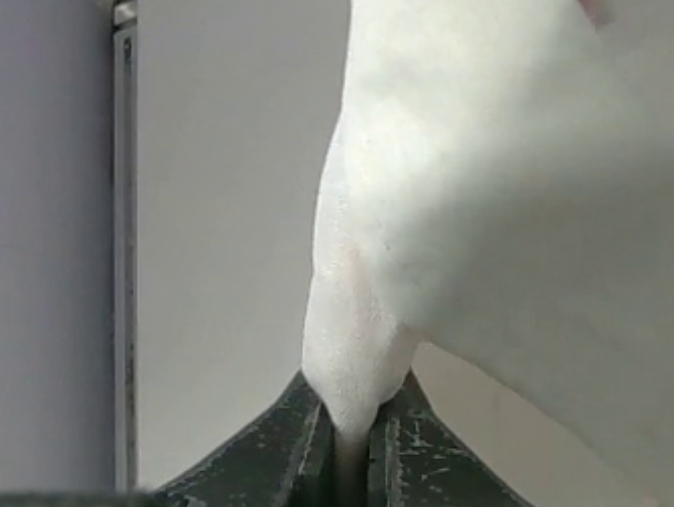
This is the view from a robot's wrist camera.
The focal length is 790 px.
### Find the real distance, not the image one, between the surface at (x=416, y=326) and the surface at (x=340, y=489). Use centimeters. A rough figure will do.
That's roughly 3 centimeters.

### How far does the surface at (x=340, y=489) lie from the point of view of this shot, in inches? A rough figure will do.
Roughly 3 inches from the viewpoint.

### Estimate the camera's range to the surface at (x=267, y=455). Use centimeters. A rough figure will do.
9 centimeters, roughly.

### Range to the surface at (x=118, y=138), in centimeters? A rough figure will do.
Around 74 centimeters.

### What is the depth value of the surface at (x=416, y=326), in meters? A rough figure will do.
Depth: 0.11 meters.

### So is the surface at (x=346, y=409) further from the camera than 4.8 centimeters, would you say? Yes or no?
Yes.

